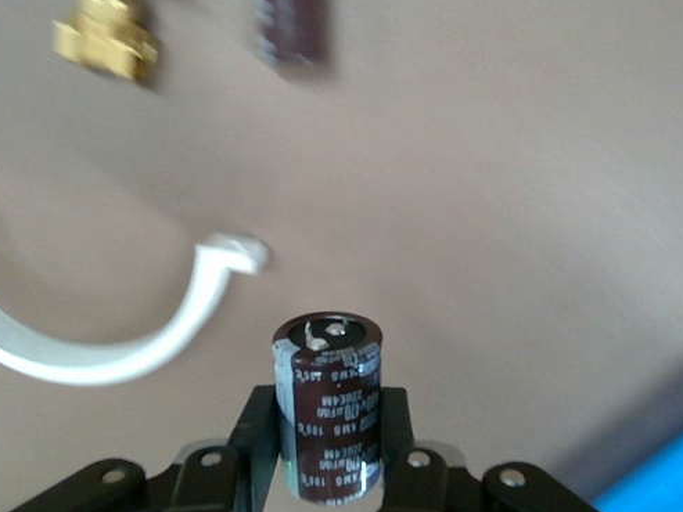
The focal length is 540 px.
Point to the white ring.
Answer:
(78, 364)

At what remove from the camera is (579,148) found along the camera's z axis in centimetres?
25.7

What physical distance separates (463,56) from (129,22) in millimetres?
153

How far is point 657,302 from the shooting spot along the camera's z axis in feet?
0.915

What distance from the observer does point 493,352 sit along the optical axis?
29.5cm

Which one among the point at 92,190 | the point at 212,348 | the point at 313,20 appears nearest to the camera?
the point at 313,20

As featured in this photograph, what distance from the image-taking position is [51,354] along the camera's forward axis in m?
0.301

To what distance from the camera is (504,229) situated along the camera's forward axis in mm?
273

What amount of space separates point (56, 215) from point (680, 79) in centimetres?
32.2

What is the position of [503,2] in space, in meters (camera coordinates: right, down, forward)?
(0.075, -0.117, 0.239)

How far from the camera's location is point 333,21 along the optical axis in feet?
0.815

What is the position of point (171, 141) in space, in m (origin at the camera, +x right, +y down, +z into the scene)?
(-0.086, -0.058, 0.272)

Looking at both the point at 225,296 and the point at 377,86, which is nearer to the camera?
the point at 377,86

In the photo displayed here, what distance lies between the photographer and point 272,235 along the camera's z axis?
0.283 meters

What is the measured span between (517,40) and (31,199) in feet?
0.853

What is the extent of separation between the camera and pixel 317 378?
0.137 m

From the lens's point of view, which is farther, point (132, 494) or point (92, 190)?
point (92, 190)

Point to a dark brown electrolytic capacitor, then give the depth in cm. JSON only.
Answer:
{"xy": [326, 374], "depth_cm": 13.6}

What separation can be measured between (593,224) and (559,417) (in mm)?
114
